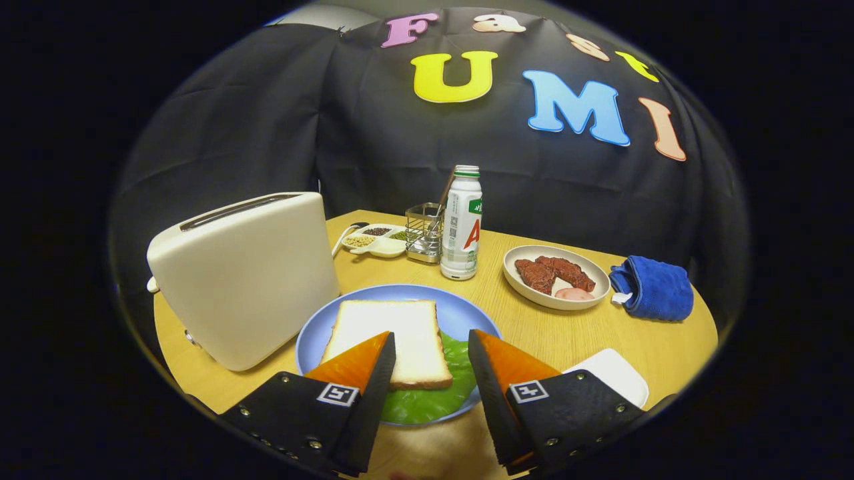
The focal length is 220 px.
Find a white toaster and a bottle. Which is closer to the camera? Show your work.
White toaster: at (268, 282), depth ≈ 15.6 cm
Bottle: at (461, 234), depth ≈ 31.9 cm
Compare the depths: 15.6 < 31.9
Closer to the camera: white toaster
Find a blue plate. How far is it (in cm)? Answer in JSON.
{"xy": [461, 317], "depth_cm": 24.4}
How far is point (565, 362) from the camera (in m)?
0.184
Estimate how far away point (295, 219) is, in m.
0.180
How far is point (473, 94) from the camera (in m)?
0.489
